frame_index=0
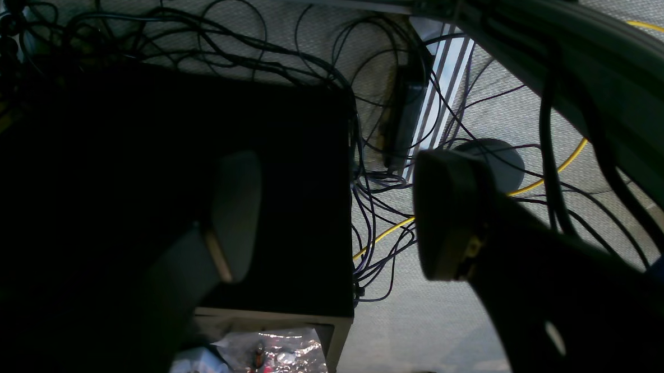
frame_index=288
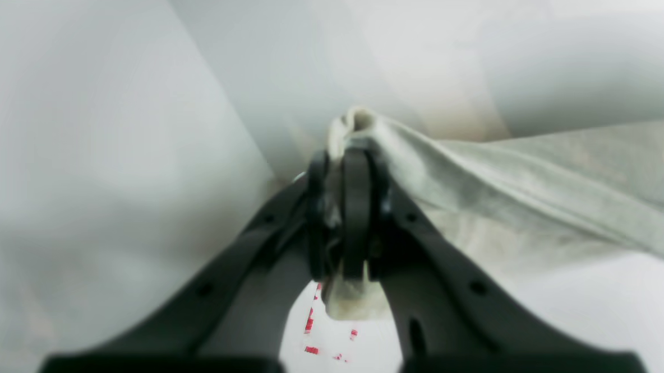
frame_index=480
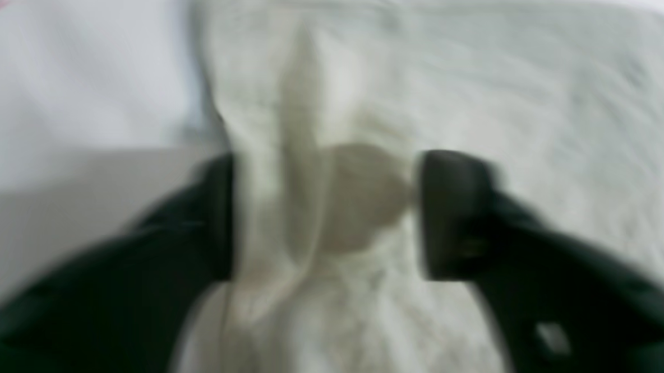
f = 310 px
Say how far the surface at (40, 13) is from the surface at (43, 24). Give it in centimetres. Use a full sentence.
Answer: The distance from the surface at (40, 13) to the surface at (43, 24) is 0.4 cm.
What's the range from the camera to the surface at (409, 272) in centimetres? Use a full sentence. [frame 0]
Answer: The range from the camera to the surface at (409, 272) is 101.7 cm.
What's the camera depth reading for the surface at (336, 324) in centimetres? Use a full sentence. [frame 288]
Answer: The distance between the lens and the surface at (336, 324) is 48.4 cm.
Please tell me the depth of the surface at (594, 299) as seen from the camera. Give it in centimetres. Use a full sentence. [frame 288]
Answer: The camera depth at the surface at (594, 299) is 38.6 cm.
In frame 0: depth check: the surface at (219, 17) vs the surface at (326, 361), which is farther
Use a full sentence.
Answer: Between the surface at (326, 361) and the surface at (219, 17), the one that lies farther from the camera is the surface at (219, 17).
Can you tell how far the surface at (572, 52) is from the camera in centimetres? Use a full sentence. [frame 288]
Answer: The picture puts the surface at (572, 52) at a depth of 40.1 cm.
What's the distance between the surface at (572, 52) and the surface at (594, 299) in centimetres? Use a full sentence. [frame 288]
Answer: As the crow flies, the surface at (572, 52) to the surface at (594, 299) is 33.7 cm.
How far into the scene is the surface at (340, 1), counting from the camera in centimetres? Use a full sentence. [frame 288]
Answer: Relative to the camera, the surface at (340, 1) sits at a depth of 40.9 cm.
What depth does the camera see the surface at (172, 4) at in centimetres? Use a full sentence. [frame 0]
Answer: Along the camera's viewing axis, the surface at (172, 4) is 58.1 cm out.
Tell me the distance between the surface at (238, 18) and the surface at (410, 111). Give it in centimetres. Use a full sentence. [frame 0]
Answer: distance from the surface at (238, 18) to the surface at (410, 111) is roughly 38.1 cm
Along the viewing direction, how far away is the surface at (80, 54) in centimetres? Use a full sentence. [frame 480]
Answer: From the lens, the surface at (80, 54) is about 10.7 cm away.
